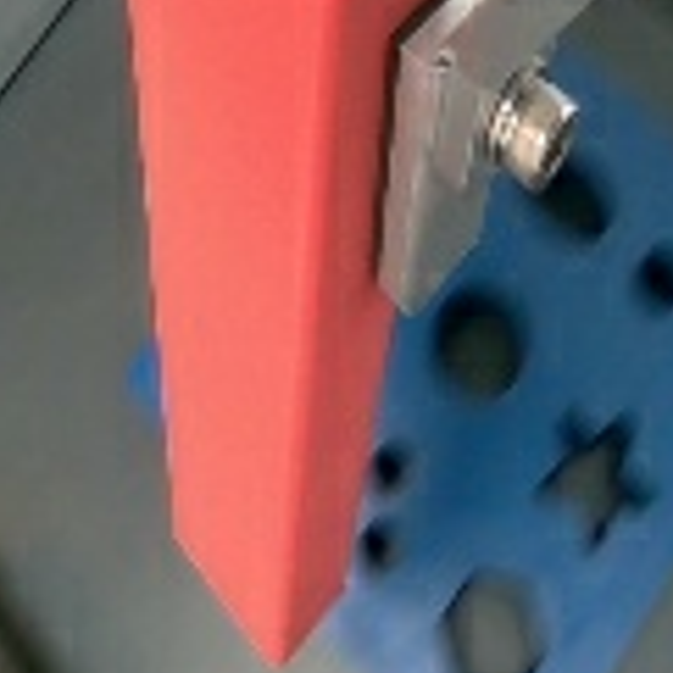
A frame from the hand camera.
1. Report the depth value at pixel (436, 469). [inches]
about 15.3 inches
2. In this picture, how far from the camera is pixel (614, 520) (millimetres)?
about 412 millimetres
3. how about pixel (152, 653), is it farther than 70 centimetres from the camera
no
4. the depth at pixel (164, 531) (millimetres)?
about 452 millimetres
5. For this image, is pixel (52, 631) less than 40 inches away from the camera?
yes
